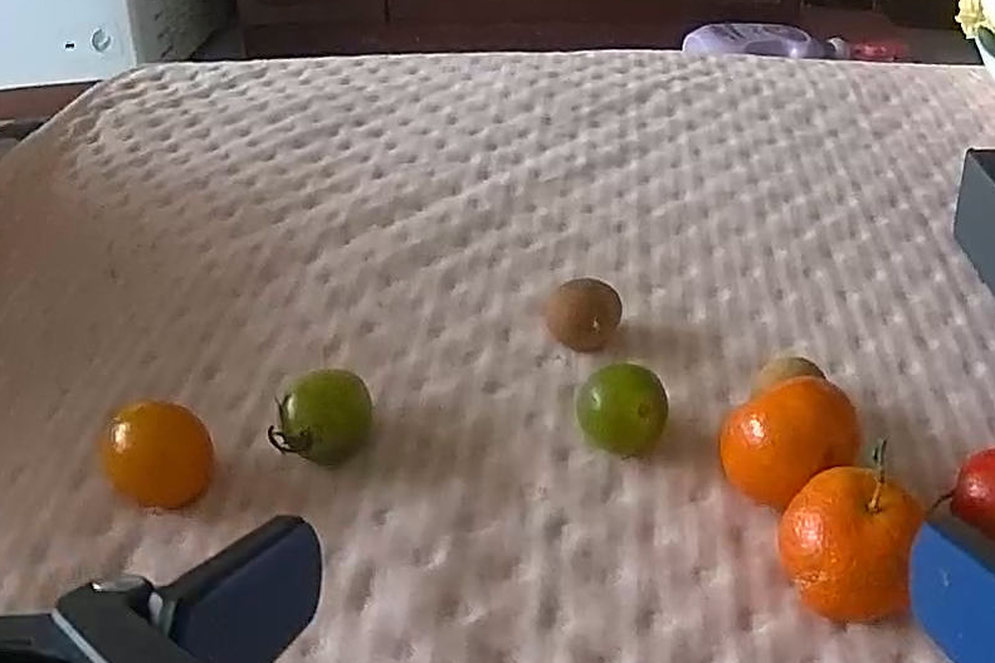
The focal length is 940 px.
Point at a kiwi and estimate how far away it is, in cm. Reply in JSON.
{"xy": [581, 311], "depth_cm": 31.4}
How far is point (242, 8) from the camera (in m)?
1.762
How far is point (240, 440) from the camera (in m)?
0.278
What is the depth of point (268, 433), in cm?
25.7
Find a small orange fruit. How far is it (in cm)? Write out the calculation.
Pixel: (798, 430)
Edge pixels: (727, 479), (847, 396)
Apparent size = sqrt((847 - 727)**2 + (479 - 396)**2) = 146 px
Real size ~ 4.0 cm
Depth = focal length * real size / apparent size = 940 * 4.0 / 146 = 25.8 cm
